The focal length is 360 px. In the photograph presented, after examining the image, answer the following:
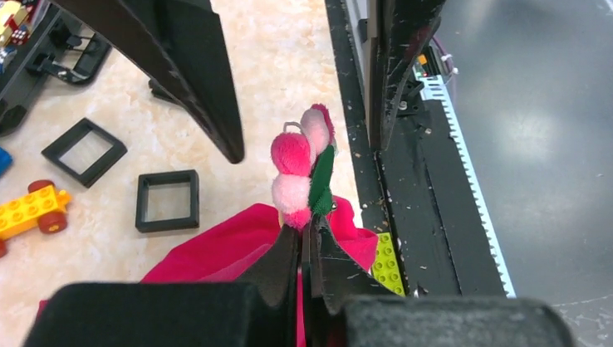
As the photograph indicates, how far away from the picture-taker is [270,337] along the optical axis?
46 mm

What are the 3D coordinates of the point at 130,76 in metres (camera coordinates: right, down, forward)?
(-0.259, -0.142, 0.528)

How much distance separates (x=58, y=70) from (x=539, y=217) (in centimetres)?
67.2

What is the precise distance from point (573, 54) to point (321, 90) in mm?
450

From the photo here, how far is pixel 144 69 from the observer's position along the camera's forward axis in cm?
10.9

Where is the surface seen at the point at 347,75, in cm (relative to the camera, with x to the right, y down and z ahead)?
(6.6, -15.6, 57.8)

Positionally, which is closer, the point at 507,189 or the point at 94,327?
the point at 94,327

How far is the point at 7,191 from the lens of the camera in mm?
434

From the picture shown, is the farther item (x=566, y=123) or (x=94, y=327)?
(x=566, y=123)

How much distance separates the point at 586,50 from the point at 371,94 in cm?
70.9

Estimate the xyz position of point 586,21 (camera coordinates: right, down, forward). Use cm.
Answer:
(51.7, -28.1, 65.6)

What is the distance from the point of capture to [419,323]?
0.032 metres

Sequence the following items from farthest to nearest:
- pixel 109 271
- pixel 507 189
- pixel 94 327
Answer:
1. pixel 507 189
2. pixel 109 271
3. pixel 94 327

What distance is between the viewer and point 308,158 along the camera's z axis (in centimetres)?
13.4

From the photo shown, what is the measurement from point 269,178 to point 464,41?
1.369 ft

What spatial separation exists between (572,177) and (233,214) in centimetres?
47.2

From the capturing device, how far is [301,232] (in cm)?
12.9

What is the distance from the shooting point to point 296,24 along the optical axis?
60.6 centimetres

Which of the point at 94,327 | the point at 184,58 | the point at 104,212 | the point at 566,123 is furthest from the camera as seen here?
the point at 566,123

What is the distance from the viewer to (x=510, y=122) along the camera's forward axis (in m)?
0.537

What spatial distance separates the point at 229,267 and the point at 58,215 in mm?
209

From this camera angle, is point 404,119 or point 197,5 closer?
point 197,5

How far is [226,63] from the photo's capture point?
0.150 m
